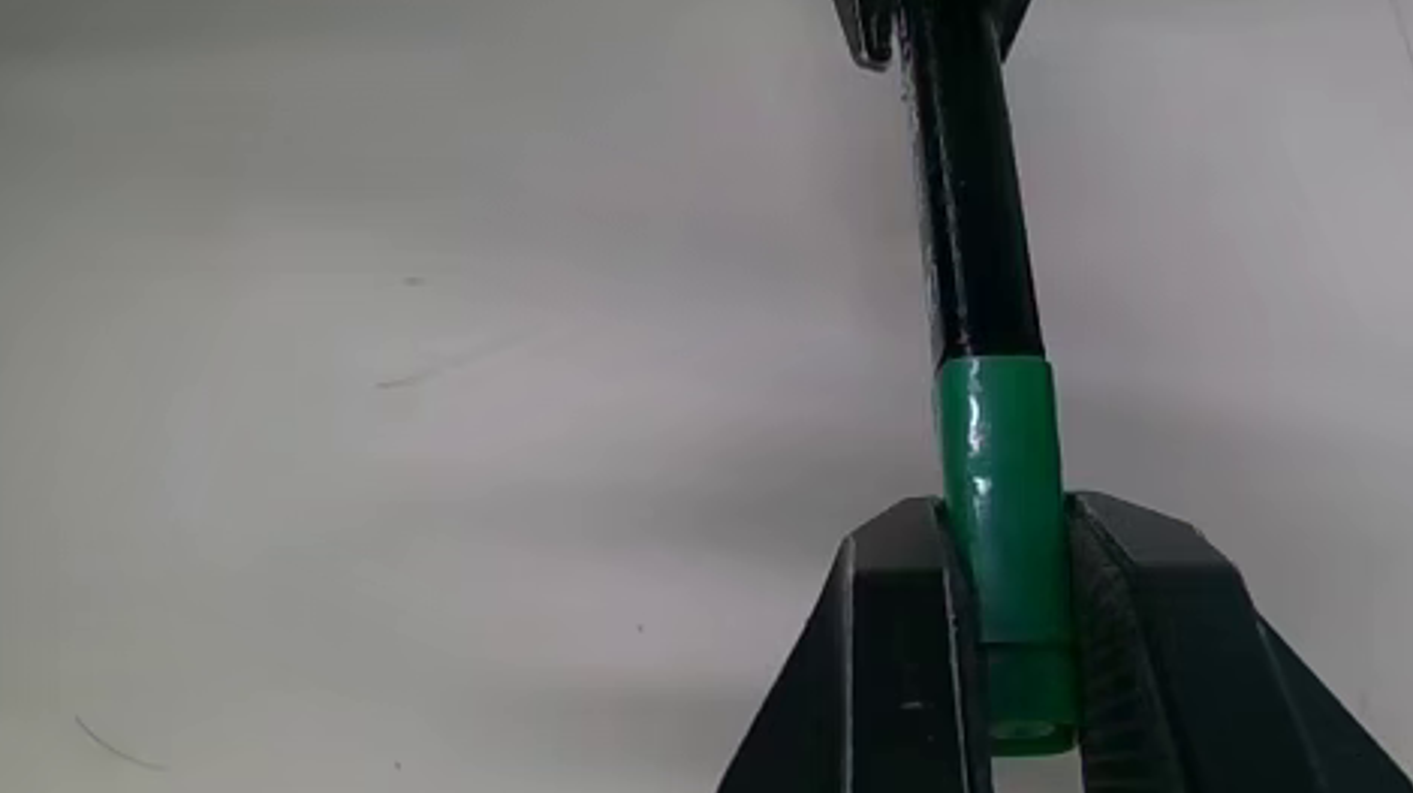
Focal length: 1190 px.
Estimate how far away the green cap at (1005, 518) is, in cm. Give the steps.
Real size ~ 3.3 cm
Edges: (991, 357), (1026, 753)
Apparent size = sqrt((1026 - 991)**2 + (753 - 357)**2) = 398 px
Distance = focal length * real size / apparent size = 1190 * 3.3 / 398 = 9.9 cm
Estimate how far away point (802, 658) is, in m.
0.074
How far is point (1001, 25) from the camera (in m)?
0.118
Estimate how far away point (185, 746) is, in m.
0.166
